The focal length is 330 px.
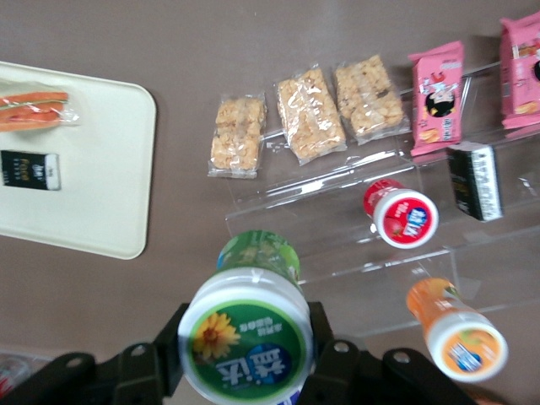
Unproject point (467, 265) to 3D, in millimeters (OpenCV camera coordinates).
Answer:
(289, 93, 479)

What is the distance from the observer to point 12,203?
0.523 metres

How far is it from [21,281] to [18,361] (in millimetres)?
152

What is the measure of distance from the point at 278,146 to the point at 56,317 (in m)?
0.489

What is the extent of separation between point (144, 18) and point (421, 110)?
38.6cm

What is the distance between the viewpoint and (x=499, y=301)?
0.488 meters

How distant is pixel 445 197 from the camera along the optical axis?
1.507 ft

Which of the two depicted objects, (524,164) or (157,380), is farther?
(524,164)

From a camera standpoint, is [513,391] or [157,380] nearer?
[157,380]

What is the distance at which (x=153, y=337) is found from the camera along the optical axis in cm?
55.6

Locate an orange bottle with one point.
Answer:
(456, 331)

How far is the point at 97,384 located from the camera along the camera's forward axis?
97 mm

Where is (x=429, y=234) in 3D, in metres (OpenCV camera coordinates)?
(0.146, 0.030, 0.304)

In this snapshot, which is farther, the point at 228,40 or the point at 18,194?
the point at 18,194

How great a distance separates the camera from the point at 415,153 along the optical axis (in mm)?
403

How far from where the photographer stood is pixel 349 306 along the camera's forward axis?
512mm

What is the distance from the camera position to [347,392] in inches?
3.03

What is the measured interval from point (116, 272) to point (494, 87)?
24.45 inches

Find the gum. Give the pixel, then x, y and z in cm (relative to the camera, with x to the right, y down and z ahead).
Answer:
(248, 337), at (-1.0, 5.1, 12.4)
